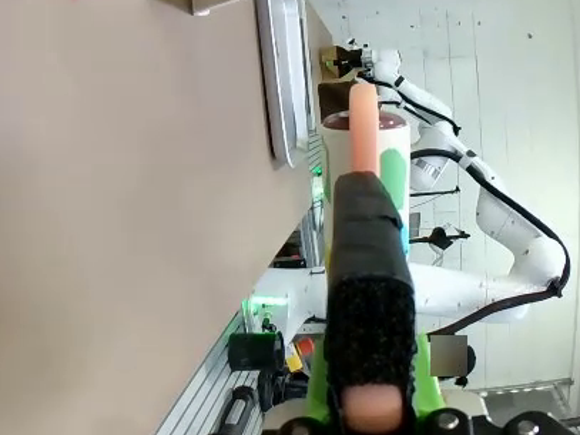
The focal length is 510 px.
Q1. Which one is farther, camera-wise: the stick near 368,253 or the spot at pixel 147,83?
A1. The spot at pixel 147,83 is the more distant one.

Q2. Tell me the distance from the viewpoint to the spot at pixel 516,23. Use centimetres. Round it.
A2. Approximately 396 cm.

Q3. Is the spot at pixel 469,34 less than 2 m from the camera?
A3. no

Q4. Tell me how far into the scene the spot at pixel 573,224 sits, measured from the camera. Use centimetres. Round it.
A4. Depth: 412 cm.

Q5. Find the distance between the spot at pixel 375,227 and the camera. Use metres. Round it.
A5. Somewhere near 0.13 m.

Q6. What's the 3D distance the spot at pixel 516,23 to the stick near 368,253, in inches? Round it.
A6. Around 182 in.

